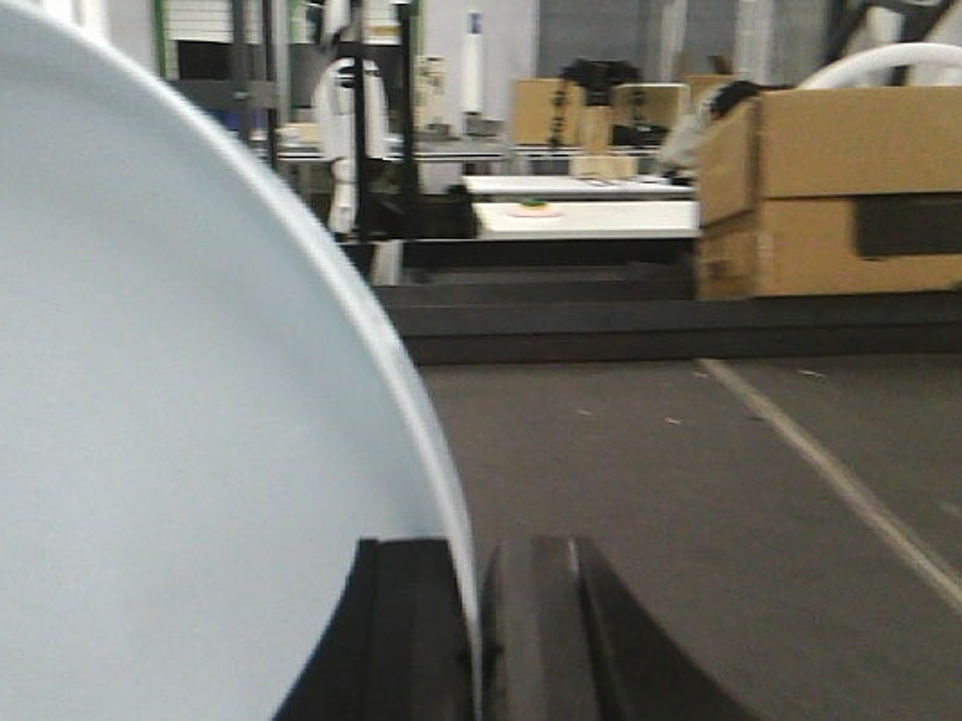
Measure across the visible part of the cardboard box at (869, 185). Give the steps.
True span ≈ 25.5 cm
Edge pixels: (867, 88), (873, 291)
Span in pixels = √((873 − 867)² + (291 − 88)²) = 203 px
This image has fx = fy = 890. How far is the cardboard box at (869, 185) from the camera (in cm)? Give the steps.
Distance = focal length × true span / span in pixels = 890 × 25.5 / 203 = 111.8 cm
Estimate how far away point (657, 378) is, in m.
1.127
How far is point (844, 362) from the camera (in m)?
1.175
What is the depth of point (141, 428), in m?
0.142
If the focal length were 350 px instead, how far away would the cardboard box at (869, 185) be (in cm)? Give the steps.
Distance = focal length × true span / span in pixels = 350 × 25.5 / 203 = 44.0 cm
